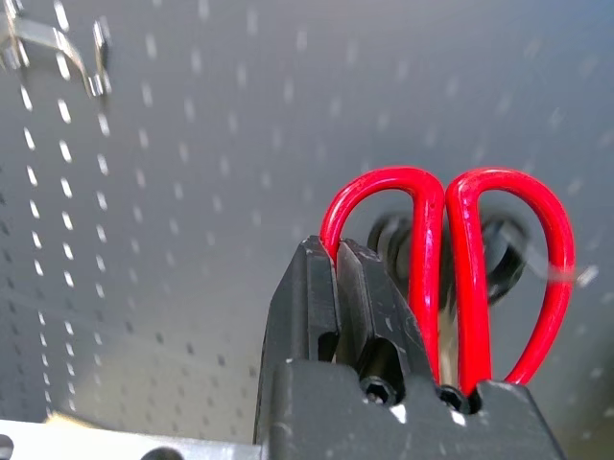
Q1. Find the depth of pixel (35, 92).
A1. 0.202 meters

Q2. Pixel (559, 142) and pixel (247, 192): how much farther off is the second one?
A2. 0.043 meters

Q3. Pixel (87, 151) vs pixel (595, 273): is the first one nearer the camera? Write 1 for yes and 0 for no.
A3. 0

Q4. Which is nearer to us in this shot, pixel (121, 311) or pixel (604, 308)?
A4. Pixel (604, 308)

